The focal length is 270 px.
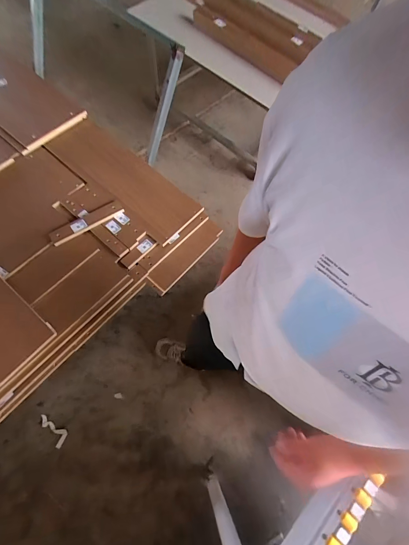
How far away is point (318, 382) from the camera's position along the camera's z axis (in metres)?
0.30

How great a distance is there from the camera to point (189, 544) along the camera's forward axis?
1.15 metres

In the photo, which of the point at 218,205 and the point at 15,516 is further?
the point at 218,205

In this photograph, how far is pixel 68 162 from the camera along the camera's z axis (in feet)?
4.23

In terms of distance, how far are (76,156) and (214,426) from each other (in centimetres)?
142.2

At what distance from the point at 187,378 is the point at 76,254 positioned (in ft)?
2.58

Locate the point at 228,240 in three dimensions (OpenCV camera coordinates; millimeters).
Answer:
(146, -197, 1673)

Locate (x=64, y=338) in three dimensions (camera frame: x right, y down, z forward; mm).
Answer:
(-522, 245, 1022)

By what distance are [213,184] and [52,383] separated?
1.49 m

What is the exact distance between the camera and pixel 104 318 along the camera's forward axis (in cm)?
109.8

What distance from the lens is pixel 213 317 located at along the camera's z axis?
0.63 m

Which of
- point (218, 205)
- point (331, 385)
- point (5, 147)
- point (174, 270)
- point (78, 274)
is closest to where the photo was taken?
point (331, 385)

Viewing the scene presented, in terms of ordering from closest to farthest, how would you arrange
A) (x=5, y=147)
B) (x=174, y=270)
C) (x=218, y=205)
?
(x=174, y=270), (x=5, y=147), (x=218, y=205)

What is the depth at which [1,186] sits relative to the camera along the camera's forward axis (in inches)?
43.75

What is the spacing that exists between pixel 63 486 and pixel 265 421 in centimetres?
94.3

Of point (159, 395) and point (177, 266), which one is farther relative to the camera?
point (159, 395)

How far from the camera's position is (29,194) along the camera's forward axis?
1.16 metres

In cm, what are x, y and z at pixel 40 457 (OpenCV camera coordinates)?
(-72.3, 81.8, 121.0)

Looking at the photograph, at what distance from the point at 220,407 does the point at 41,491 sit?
83.7cm

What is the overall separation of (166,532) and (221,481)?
29.8cm

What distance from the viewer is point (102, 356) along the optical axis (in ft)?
4.54

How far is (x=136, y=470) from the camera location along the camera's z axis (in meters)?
1.24

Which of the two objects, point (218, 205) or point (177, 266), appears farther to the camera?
point (218, 205)
